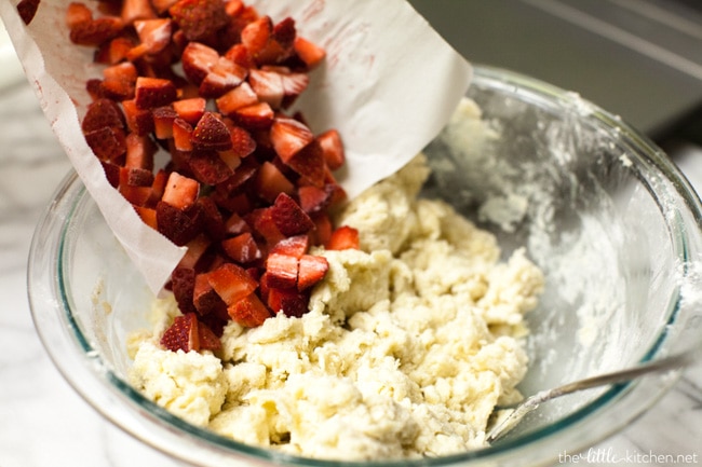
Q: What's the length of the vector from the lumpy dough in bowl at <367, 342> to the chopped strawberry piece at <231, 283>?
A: About 6.0 cm apart.
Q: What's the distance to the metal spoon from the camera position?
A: It's roughly 38.4 cm from the lens.
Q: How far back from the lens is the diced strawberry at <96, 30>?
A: Close to 47.2 cm.
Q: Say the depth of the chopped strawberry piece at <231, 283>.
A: It's roughly 43.5 cm from the lens.
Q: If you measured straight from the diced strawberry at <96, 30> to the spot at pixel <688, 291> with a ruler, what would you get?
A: ~27.0 cm
